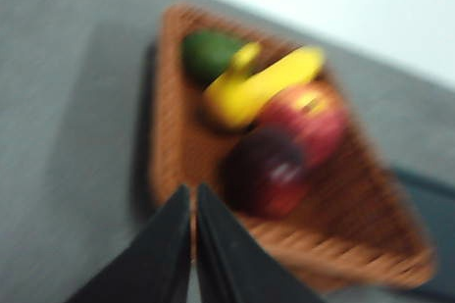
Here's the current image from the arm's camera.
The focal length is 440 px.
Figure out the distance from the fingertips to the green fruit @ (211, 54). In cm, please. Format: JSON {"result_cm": 31.6}
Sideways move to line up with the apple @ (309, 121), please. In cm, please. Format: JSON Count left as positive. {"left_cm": -9.1}
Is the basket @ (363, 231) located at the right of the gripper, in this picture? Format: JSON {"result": true}
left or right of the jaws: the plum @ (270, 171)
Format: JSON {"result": "right"}
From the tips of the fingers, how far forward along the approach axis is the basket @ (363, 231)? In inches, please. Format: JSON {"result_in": 6.6}
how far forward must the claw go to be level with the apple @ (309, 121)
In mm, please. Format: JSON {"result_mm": 219}
